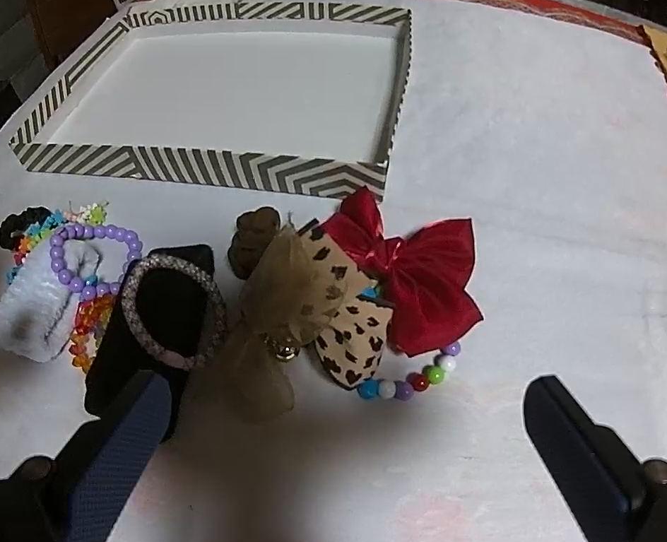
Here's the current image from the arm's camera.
Operator: distance from camera to the leopard bow at (348, 314)?
Options: 19.4 centimetres | 28.7 centimetres | 42.4 centimetres | 62.7 centimetres
Robot: 19.4 centimetres
Operator: distance from camera to the red bow at (419, 276)?
Options: 34.5 centimetres | 23.0 centimetres
Robot: 23.0 centimetres
Operator: distance from camera to the shallow striped tray at (193, 163)?
Options: 27.5 centimetres | 48.5 centimetres | 85.5 centimetres
Robot: 27.5 centimetres
Operator: distance from camera to the spot at pixel (169, 362)?
Options: 20.0 centimetres | 10.7 centimetres
Robot: 20.0 centimetres
Operator: distance from camera to the spot at pixel (562, 540)?
Options: 60.7 centimetres | 16.8 centimetres | 39.6 centimetres | 25.8 centimetres
Robot: 16.8 centimetres
Operator: distance from camera to the spot at pixel (328, 361)?
Options: 32.5 centimetres | 52.8 centimetres | 85.8 centimetres | 20.0 centimetres
Robot: 20.0 centimetres
Operator: What's the distance from my viewpoint to the spot at pixel (140, 102)?
Options: 25.1 centimetres | 35.7 centimetres | 50.6 centimetres
Robot: 35.7 centimetres
